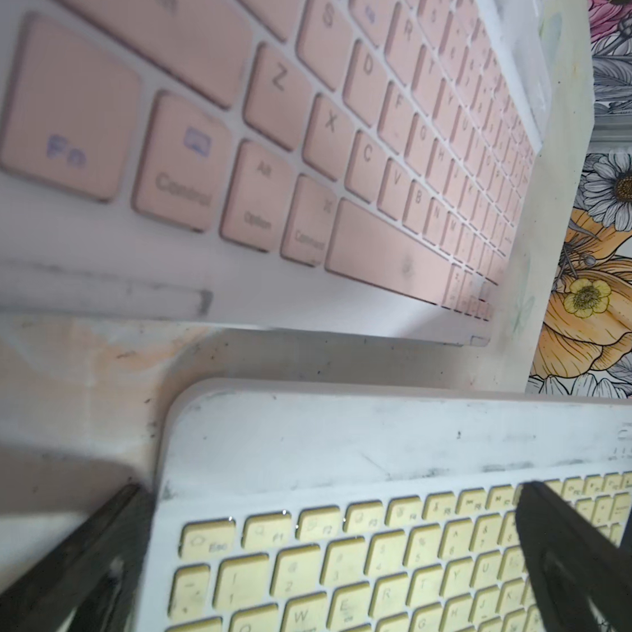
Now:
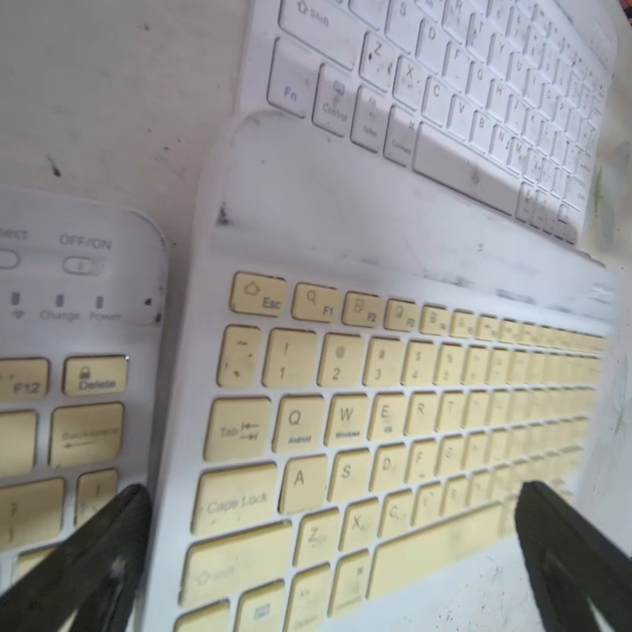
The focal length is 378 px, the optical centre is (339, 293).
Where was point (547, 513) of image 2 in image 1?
on the gripper
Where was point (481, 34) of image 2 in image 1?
out of view
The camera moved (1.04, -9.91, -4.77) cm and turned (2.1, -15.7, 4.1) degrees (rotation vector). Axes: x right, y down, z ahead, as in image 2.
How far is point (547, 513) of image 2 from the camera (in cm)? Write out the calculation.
In image 1: it moves with the camera, so can't triangulate
Estimated depth ≈ 8.5 cm
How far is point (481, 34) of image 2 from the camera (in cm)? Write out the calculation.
In image 1: out of view, so can't triangulate
Estimated depth ≈ 16.7 cm
